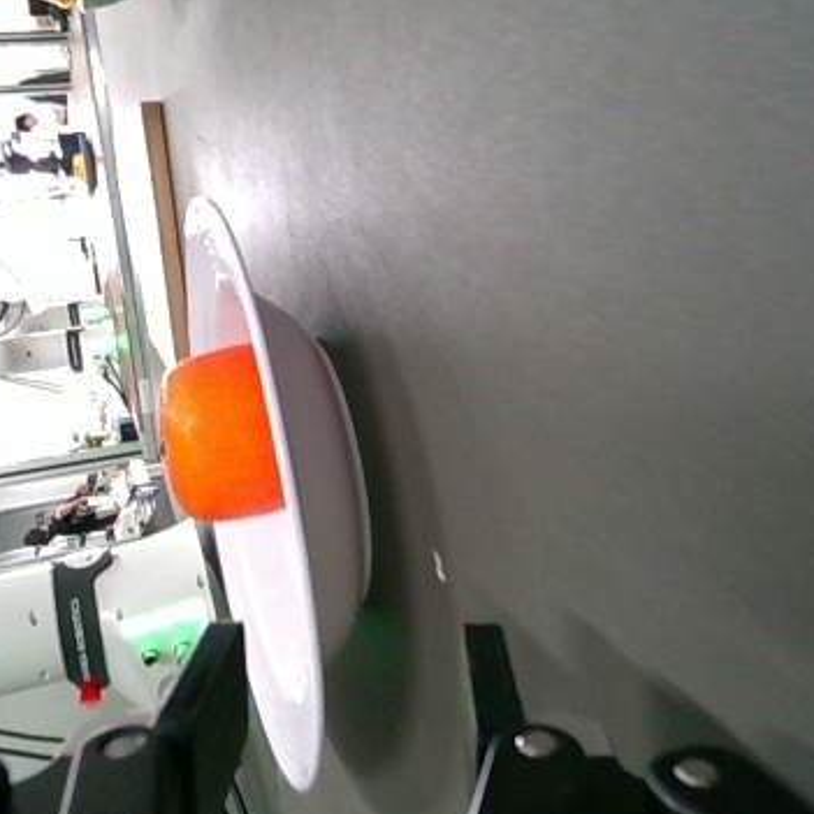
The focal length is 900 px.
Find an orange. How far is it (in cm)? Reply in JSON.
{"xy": [214, 418], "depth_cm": 31.0}
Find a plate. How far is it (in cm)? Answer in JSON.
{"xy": [314, 611], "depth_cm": 24.4}
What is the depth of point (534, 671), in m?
0.20
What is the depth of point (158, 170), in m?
0.74
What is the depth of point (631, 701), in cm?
15.7
